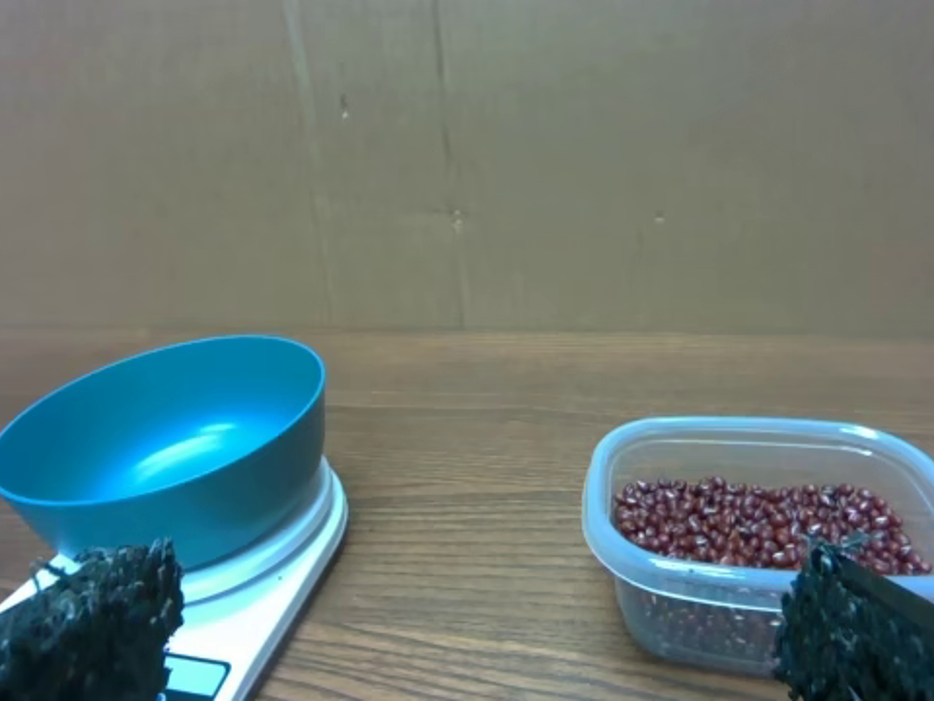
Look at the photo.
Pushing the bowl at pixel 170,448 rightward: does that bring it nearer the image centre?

yes

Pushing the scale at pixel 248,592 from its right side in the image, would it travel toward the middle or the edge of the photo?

the edge

